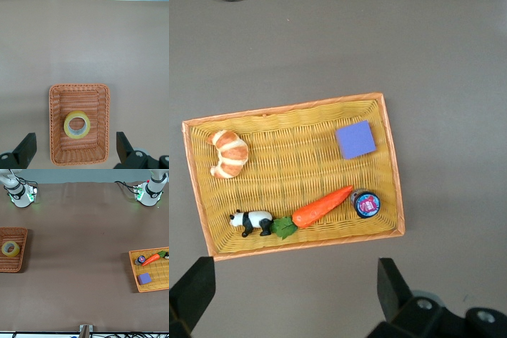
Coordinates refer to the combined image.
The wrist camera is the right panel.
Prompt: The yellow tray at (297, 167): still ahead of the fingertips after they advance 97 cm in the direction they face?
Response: no

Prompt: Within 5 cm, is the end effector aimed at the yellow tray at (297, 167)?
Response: yes

